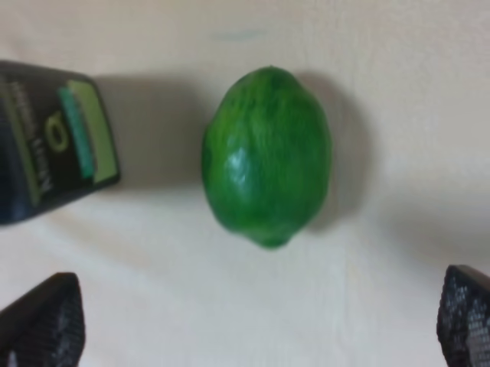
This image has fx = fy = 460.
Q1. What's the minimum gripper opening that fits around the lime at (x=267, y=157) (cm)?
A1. 6 centimetres

